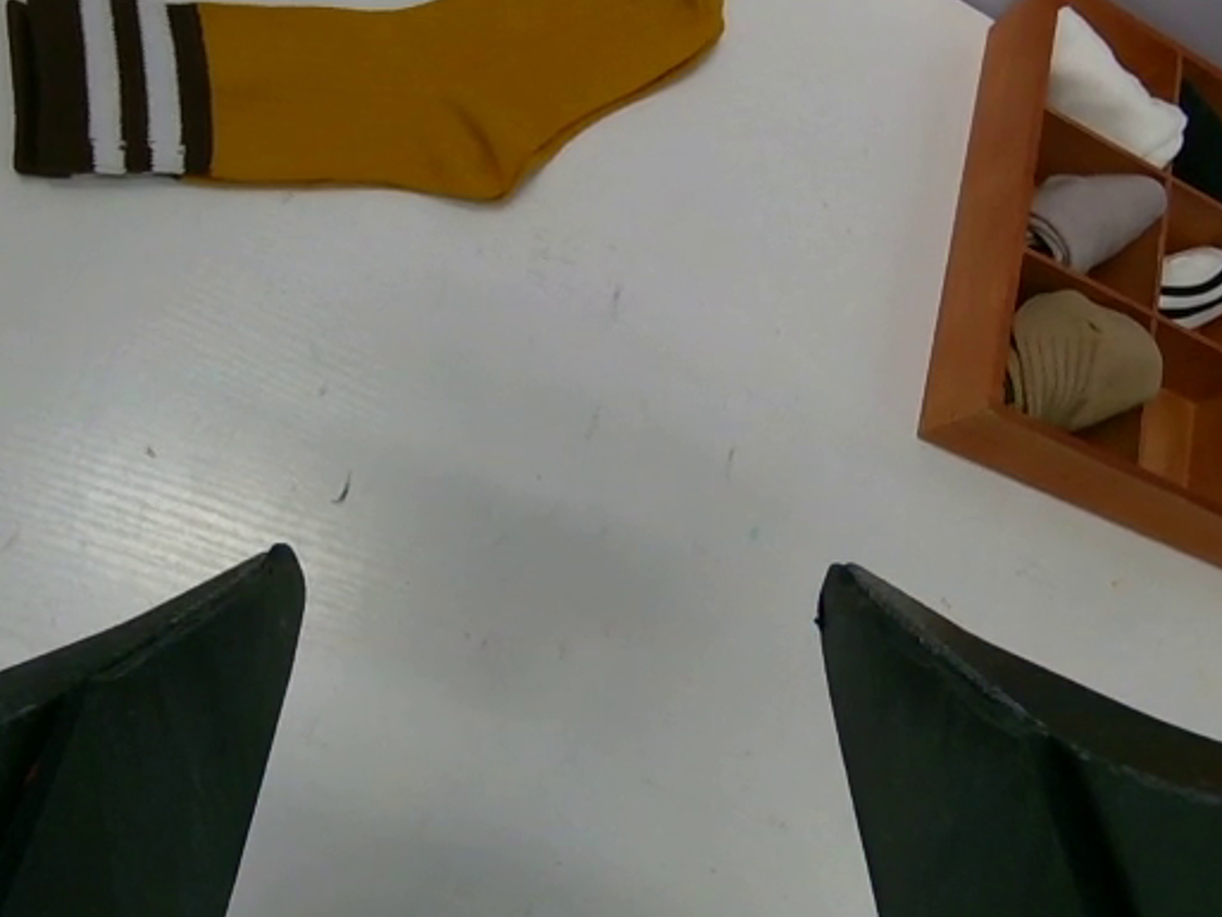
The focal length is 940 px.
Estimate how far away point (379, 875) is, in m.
0.332
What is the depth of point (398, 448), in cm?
36.6
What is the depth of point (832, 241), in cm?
45.7
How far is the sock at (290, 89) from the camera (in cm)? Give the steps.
Actual size ≈ 30.2 cm
Endpoints: (17, 126), (720, 32)
Size in pixels = sqrt((720 - 17)^2 + (126 - 32)^2) = 709 px
Depth = focal length * actual size / size in pixels = 940 * 30.2 / 709 = 40.0 cm
